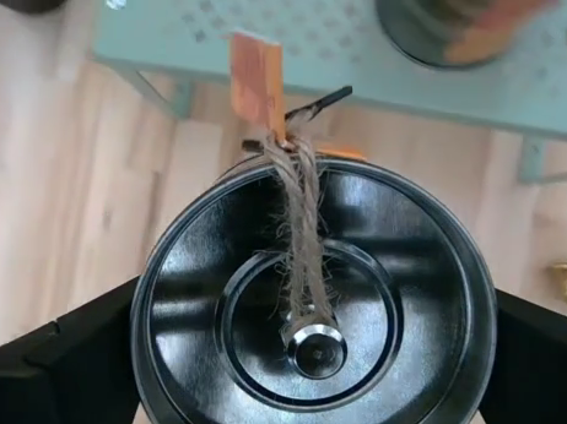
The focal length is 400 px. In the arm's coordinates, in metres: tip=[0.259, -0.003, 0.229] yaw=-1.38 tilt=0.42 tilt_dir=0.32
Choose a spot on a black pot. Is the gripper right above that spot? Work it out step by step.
Black pot: at (223, 387)
Where the gripper would land: (303, 293)
Offset right in the picture ~ -0.018 m
Offset up in the picture ~ -0.017 m
Picture right, in the arm's axes = (cos(yaw), sin(yaw)) = (cos(-1.38), sin(-1.38)) = (0.190, -0.982)
Picture up, in the arm's axes = (-sin(yaw), cos(yaw)) = (0.982, 0.190)
Move = offset right * picture right + offset up * picture up = -0.018 * (0.190, -0.982) + (-0.017) * (0.982, 0.190) = (-0.020, 0.014) m
Target = tip + move = (0.259, -0.003) + (-0.020, 0.014) = (0.239, 0.011) m
Distance to move = sqrt((-0.020)**2 + 0.014**2) = 0.024 m
Lined up (within 0.02 m)? 0.024 >= 0.02, so no
